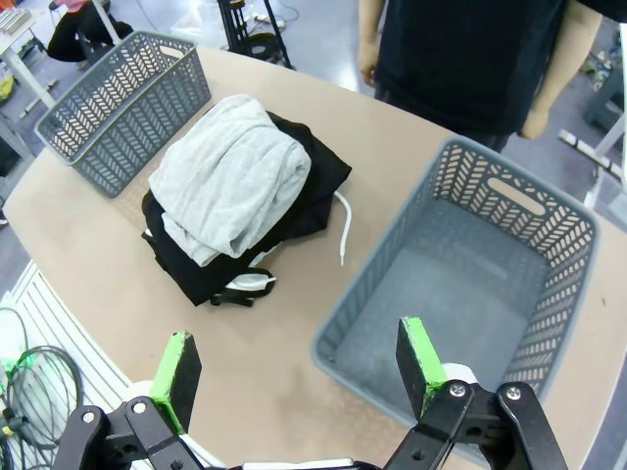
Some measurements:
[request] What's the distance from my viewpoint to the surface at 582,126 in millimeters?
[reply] 1572 mm
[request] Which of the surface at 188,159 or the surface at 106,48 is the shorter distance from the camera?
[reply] the surface at 188,159
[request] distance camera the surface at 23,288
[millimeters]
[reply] 678 mm
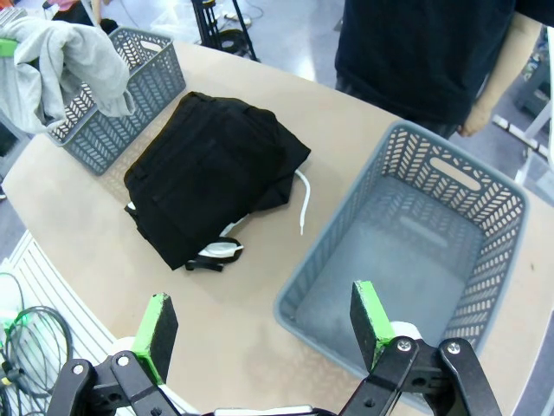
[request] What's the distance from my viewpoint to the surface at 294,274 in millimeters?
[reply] 319 mm
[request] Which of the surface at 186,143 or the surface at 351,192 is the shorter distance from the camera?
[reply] the surface at 351,192
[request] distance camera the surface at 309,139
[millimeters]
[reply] 541 mm
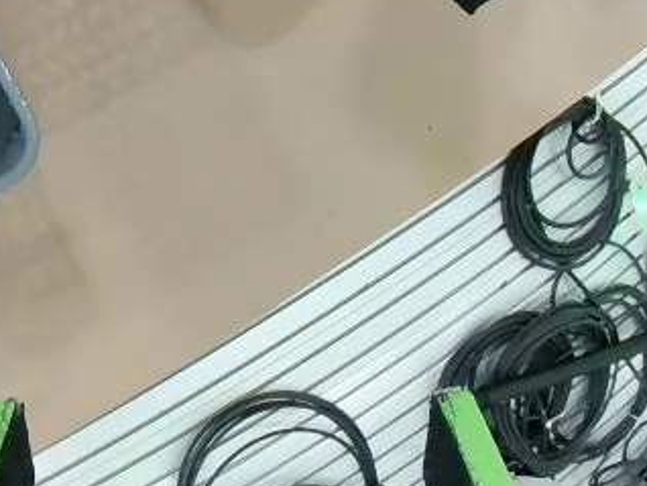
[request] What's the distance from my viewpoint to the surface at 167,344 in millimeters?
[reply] 505 mm
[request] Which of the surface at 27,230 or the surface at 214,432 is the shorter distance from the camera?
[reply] the surface at 27,230
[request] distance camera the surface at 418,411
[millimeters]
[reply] 771 mm
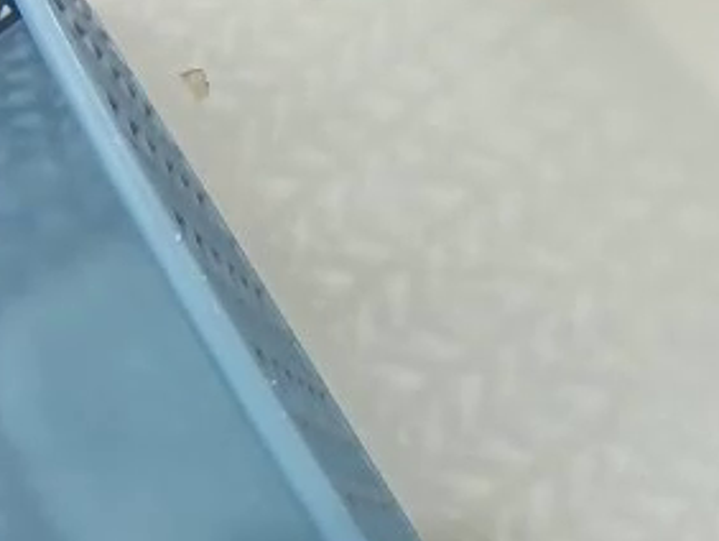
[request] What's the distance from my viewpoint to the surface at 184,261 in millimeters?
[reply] 138 mm
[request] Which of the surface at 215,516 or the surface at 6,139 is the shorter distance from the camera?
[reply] the surface at 215,516
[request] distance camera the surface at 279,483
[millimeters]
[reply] 251 mm
